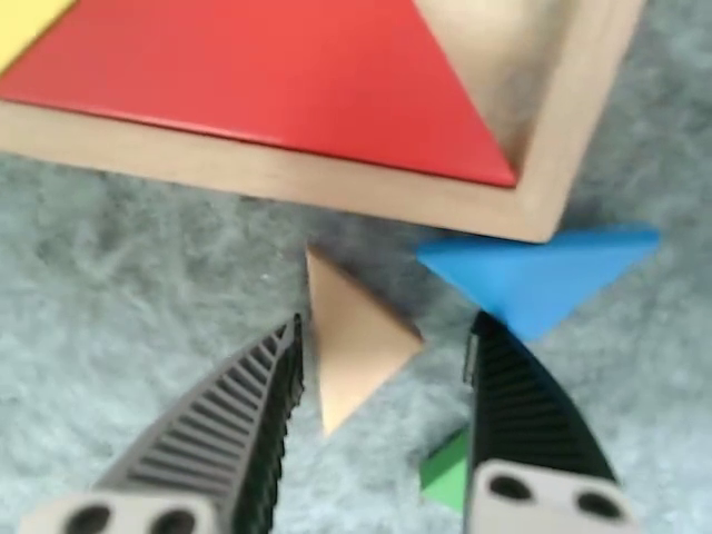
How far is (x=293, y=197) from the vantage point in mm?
100

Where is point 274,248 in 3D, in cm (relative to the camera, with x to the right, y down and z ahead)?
(-1.6, -0.3, 11.3)

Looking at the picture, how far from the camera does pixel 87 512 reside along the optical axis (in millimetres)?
71

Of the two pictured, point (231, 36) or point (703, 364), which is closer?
point (231, 36)

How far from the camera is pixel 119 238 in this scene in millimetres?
109

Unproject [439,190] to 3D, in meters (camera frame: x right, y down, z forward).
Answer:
(0.019, -0.014, 0.100)

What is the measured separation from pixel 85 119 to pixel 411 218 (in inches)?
2.50

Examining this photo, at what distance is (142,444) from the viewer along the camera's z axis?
8.5 cm

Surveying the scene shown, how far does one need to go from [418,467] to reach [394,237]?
70 mm

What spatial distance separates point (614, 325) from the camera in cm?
12.4

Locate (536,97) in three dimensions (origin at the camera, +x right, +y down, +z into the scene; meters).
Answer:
(0.036, -0.031, 0.094)

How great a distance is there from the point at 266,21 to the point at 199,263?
52mm

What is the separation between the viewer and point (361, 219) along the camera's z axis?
111mm

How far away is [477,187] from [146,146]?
0.064 m

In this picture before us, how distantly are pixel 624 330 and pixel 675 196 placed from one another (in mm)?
34

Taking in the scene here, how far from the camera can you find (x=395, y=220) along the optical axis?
0.112m

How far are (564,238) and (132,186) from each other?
0.296 feet

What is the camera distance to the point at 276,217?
0.110m

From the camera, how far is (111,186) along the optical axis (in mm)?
104

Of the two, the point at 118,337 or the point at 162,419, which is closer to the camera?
the point at 162,419

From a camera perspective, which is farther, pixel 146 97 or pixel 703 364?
pixel 703 364
